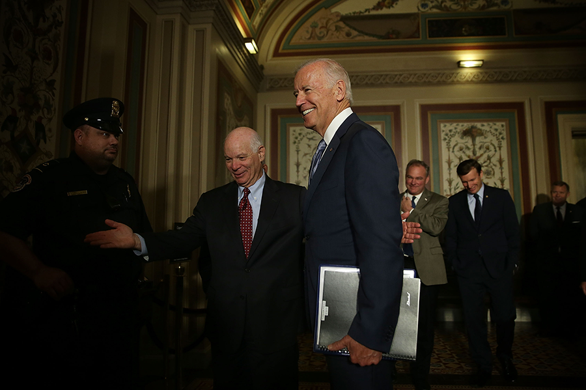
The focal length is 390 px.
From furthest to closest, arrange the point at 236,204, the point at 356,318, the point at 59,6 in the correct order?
the point at 59,6 > the point at 236,204 > the point at 356,318

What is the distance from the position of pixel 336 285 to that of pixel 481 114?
5937 mm

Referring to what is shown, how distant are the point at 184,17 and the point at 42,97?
2.05 m

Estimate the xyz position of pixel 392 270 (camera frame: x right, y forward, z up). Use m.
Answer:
(0.31, 1.20, -0.23)

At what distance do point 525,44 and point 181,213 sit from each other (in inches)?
235

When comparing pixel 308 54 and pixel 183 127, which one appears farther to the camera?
pixel 308 54

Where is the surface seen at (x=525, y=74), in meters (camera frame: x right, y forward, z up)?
(3.69, 6.16, 1.92)

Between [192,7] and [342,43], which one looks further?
[342,43]

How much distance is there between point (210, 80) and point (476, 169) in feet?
8.94

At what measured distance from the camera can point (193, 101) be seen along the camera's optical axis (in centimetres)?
389

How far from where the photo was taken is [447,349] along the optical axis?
4.17 metres

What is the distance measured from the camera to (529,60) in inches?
243

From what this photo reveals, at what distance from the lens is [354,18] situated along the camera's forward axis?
21.3 feet

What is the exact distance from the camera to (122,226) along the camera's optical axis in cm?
177

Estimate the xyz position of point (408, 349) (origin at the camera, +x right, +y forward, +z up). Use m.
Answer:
(0.37, 1.25, -0.50)

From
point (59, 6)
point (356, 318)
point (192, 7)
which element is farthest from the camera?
point (192, 7)

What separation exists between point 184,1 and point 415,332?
12.6 feet

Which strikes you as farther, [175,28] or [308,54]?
[308,54]

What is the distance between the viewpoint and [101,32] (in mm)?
2928

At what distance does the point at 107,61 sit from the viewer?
3020mm

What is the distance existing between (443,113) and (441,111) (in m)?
0.04

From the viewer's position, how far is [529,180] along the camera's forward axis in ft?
19.7

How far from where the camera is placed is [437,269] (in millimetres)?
2977
